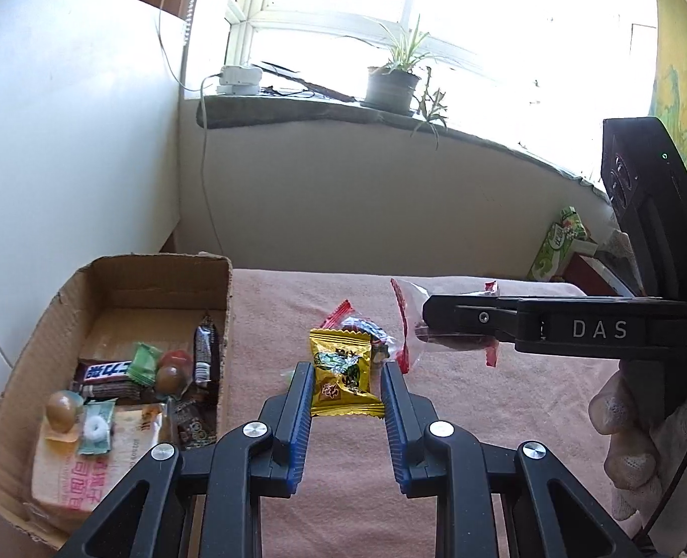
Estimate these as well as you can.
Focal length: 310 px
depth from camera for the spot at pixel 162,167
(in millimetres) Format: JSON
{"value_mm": 558}
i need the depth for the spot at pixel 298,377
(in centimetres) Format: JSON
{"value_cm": 10.7}
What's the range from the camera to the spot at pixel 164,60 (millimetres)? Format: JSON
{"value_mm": 422}
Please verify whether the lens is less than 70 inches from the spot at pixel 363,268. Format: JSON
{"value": true}
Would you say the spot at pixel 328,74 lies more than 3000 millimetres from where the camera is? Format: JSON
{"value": false}
